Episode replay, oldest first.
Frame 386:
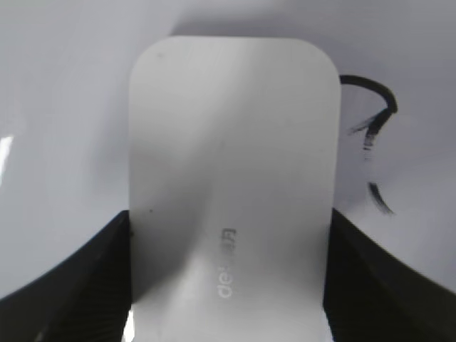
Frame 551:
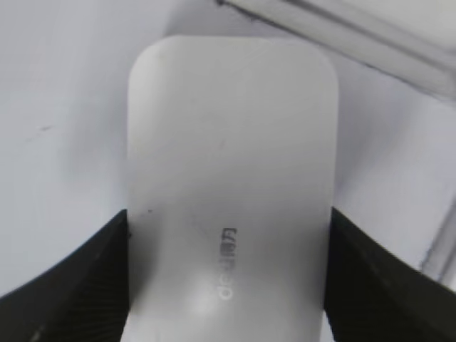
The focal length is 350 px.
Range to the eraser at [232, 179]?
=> Depth: 4.0 inches.
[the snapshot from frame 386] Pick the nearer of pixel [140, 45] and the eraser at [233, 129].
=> The eraser at [233, 129] sits closer.
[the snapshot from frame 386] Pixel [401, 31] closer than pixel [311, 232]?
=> No.
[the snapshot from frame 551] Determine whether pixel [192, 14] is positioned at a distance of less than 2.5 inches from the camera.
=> No.
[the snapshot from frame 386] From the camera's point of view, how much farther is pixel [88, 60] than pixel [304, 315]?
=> Around 1.3 inches, I think.
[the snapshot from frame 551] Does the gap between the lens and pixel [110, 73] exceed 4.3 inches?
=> Yes.
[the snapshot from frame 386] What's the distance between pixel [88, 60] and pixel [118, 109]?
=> Estimated: 0.9 inches.
